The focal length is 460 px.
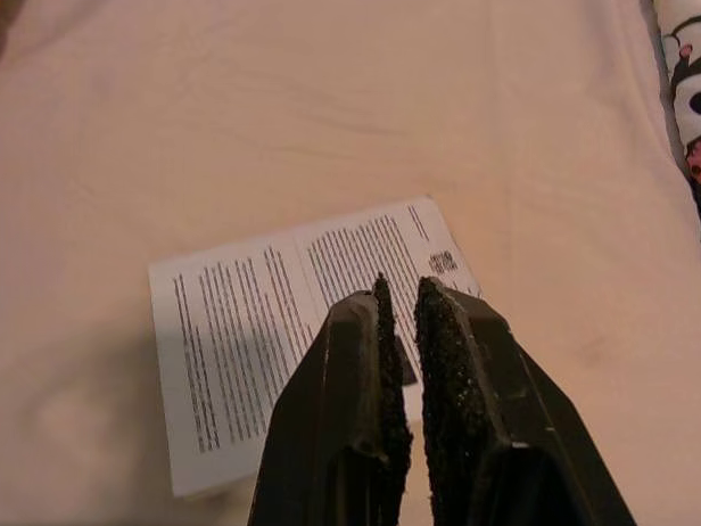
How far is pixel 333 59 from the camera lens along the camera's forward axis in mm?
385

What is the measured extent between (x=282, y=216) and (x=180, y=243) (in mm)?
71

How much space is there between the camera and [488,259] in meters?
0.33

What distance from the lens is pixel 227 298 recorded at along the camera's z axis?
0.29 m

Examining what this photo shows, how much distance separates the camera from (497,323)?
0.254 ft

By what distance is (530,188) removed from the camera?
1.189 feet

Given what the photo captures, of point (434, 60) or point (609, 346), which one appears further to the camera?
point (434, 60)

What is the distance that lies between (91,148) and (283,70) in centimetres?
15.8

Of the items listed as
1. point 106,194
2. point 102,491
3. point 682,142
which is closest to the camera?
point 102,491

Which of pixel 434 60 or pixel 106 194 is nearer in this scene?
pixel 106 194

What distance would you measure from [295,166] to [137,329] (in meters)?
0.16

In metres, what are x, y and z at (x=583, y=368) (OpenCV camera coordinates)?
(0.161, 0.072, 0.311)

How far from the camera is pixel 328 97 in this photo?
370mm

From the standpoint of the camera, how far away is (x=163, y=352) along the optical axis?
0.28m

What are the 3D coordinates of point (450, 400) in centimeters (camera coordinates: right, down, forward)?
(1.6, 2.2, 7.3)

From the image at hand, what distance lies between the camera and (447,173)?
0.36 metres

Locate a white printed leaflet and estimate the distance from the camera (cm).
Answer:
(278, 326), 29.4 cm
